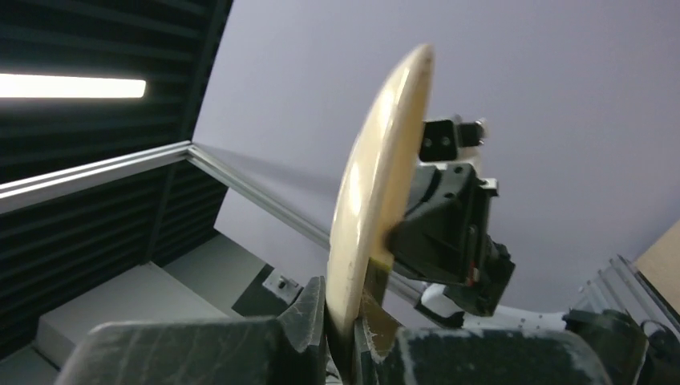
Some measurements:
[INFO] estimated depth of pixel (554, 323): 44cm
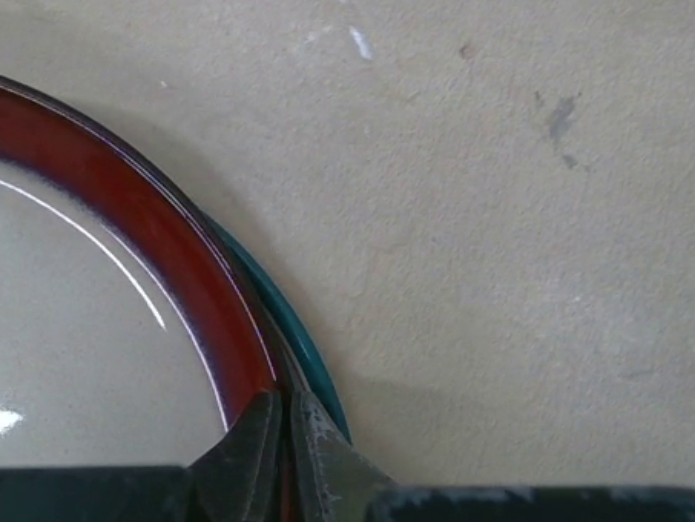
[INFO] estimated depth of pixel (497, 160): 17cm
